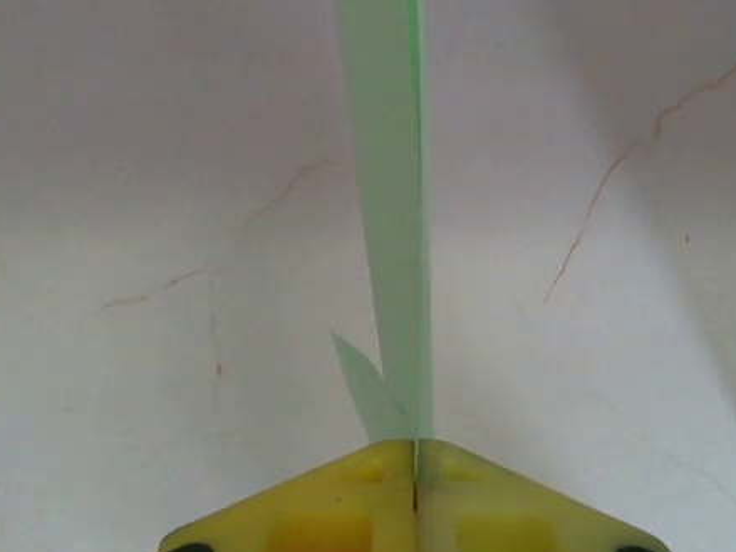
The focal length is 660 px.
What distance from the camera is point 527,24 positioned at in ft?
0.797

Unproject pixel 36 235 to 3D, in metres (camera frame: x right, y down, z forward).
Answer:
(-0.112, -0.014, 0.228)

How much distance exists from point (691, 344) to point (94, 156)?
235 mm

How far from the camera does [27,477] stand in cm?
23.1

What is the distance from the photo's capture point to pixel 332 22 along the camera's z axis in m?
0.235

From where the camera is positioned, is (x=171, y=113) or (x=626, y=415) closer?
(x=171, y=113)

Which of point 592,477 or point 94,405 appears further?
point 592,477

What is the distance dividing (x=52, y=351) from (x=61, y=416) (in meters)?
0.022

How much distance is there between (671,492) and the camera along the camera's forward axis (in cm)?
25.9

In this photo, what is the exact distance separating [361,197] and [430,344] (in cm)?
6.0

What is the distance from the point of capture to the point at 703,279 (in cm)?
25.6

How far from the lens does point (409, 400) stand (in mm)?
246

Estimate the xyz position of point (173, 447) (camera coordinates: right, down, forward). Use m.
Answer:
(-0.067, 0.059, 0.236)

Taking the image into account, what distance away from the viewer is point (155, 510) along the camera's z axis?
0.776ft

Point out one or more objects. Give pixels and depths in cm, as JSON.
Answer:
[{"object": "folded green paper", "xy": [384, 140], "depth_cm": 24.1}]

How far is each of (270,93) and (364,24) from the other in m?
0.043

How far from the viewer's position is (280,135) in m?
0.235
